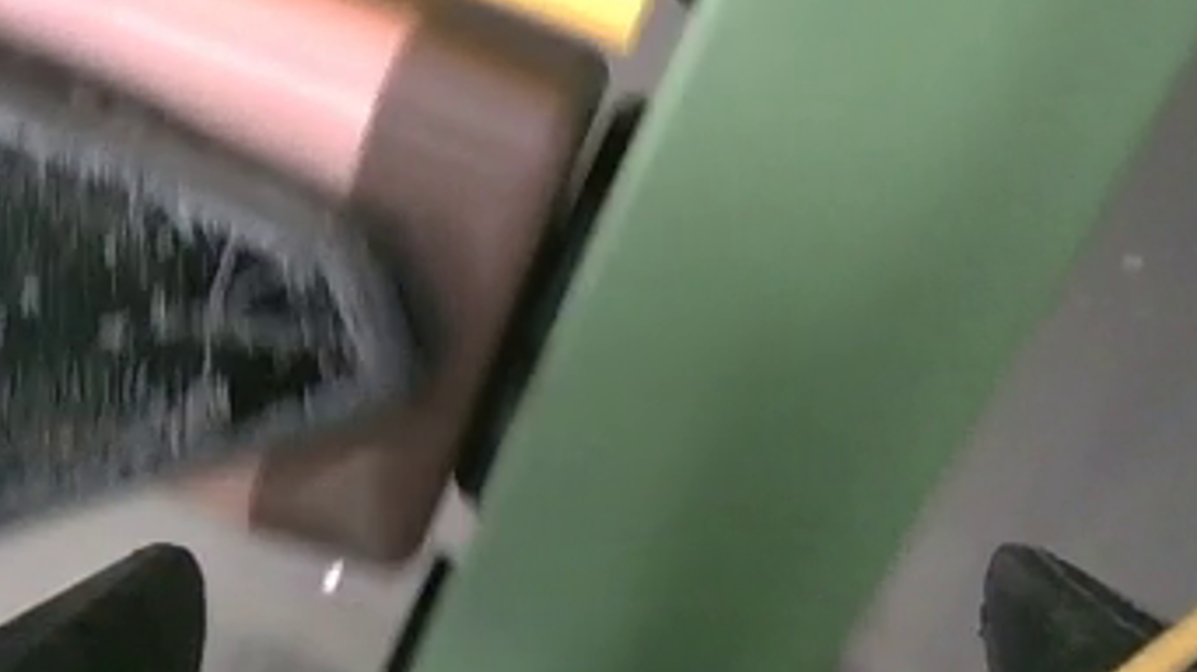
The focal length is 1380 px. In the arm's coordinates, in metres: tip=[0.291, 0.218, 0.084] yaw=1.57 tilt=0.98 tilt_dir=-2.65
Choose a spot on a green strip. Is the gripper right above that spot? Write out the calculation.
Green strip: at (908, 232)
Where the gripper would land: (872, 501)
Gap right in the image ≈ 0.052 m
Gap up in the image ≈ 0.033 m
Image right, in the arm's axes = (cos(yaw), sin(yaw)) = (cos(1.57), sin(1.57)) = (0.001, 1.000)
Image up, in the arm's axes = (-sin(yaw), cos(yaw)) = (-1.000, 0.001)
Move = gap right × image right + gap up × image up = 0.052 × (0.001, 1.000) + 0.033 × (-1.000, 0.001) = (-0.033, 0.052) m
New position = tip + move = (0.291, 0.218) + (-0.033, 0.052) = (0.258, 0.270) m
Length of the move = √((-0.033)² + 0.052²) = 0.062 m
Lined up (within 0.02 m)? 0.062 ≥ 0.02, so no
